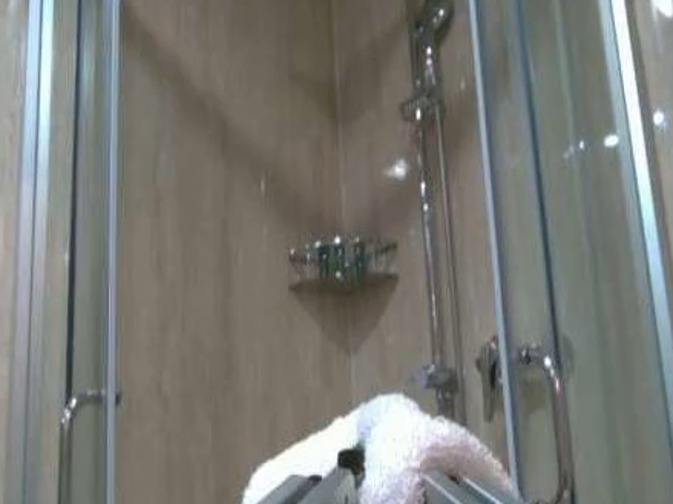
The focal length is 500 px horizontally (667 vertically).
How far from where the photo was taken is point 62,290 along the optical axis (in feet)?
3.322

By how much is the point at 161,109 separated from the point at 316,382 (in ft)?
2.189

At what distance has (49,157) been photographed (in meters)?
1.055

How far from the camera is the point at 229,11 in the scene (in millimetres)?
1441

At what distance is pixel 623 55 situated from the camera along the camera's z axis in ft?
2.964

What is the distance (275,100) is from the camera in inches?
58.39

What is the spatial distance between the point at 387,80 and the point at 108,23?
0.856 meters

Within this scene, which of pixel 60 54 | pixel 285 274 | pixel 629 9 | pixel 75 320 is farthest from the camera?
pixel 285 274

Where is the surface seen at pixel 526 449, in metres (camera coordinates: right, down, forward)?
(0.223, 0.175, 0.569)

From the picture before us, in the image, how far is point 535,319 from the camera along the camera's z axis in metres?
0.597

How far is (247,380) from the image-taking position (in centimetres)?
126.5

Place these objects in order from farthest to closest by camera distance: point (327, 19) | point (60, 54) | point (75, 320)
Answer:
point (327, 19)
point (60, 54)
point (75, 320)

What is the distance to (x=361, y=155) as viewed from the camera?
4.974 ft

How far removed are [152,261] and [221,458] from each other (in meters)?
0.389

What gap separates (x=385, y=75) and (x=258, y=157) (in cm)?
40.6

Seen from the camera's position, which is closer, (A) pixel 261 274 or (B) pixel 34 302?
(B) pixel 34 302

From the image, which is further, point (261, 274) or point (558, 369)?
point (261, 274)

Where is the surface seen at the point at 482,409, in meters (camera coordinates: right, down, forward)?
(0.326, 0.268, 1.097)

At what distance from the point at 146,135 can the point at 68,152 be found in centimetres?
22.2

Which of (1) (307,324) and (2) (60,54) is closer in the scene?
(2) (60,54)

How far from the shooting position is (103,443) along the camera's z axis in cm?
63.5

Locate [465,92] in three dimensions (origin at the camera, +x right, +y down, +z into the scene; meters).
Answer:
(0.310, -0.288, 1.224)

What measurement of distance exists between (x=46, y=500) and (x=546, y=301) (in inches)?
36.03
